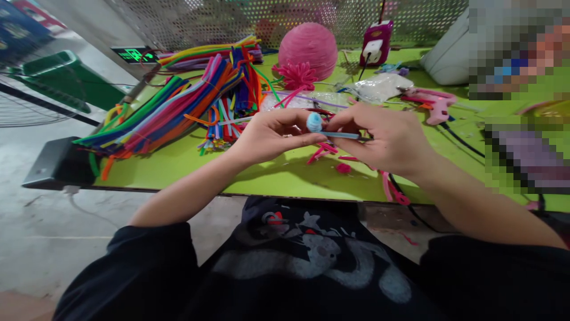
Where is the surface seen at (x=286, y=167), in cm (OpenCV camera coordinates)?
(-0.2, 1.5, 26.8)

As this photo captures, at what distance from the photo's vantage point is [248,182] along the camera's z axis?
25.7cm

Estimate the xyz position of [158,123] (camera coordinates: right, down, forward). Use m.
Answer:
(-0.257, -0.101, 0.278)

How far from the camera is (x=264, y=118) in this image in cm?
15.3

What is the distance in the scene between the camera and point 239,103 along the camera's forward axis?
1.004 feet

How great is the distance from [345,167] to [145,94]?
0.623 metres

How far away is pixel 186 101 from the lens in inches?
11.24

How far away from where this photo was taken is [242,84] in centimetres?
33.1

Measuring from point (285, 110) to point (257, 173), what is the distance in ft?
0.532

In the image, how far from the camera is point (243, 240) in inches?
8.18

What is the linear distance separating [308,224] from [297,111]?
28.2 centimetres

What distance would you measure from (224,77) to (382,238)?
136.8 centimetres

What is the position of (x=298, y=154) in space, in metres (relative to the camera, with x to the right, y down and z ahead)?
(0.021, -0.019, 0.282)

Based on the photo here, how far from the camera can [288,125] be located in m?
0.200

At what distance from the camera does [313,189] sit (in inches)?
9.65

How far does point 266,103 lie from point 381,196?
13.77 inches

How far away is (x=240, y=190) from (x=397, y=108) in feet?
1.399

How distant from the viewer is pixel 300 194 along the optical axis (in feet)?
0.798
